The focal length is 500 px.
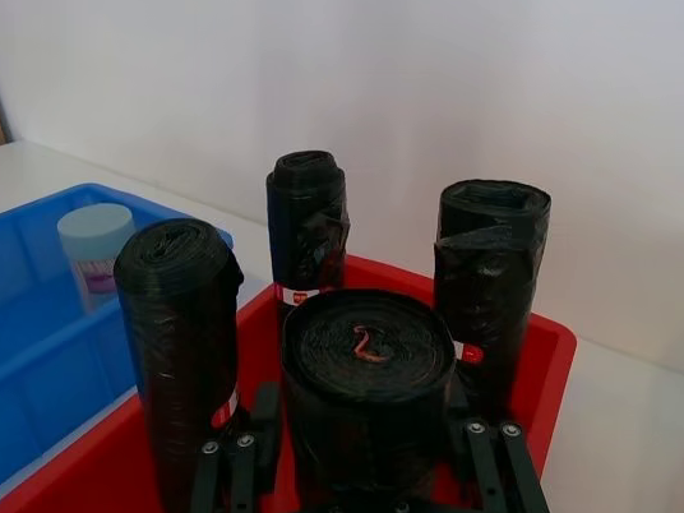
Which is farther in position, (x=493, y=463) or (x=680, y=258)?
(x=680, y=258)

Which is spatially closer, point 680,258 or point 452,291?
point 452,291

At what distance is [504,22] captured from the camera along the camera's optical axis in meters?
0.318

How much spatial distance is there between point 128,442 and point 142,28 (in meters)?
0.419

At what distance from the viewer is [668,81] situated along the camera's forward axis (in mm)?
285

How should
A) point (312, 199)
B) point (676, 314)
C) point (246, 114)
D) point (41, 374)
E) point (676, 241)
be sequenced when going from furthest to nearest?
1. point (246, 114)
2. point (676, 314)
3. point (676, 241)
4. point (41, 374)
5. point (312, 199)

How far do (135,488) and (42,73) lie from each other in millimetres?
577

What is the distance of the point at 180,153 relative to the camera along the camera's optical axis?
0.547m

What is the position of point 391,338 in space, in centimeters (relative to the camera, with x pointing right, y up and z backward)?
(1.3, -2.2, -13.7)

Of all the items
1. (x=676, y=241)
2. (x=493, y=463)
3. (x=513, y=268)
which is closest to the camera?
(x=493, y=463)

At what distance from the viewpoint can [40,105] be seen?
0.651m

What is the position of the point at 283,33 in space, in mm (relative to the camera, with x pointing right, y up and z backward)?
(-48, 185, -410)

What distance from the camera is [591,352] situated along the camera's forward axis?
0.372 m

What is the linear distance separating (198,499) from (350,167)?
34.2 centimetres

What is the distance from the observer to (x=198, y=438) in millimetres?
202

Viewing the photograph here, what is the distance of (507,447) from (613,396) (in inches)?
9.78

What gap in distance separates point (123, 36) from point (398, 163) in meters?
0.329

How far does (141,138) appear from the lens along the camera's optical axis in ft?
1.875

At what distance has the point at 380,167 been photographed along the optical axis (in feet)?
1.369

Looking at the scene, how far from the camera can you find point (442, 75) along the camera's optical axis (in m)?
0.356

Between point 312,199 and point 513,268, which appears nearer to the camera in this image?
point 513,268

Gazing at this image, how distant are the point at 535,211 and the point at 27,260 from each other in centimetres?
38.6

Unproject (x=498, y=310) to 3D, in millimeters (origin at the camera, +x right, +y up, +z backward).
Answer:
(69, -24, -222)
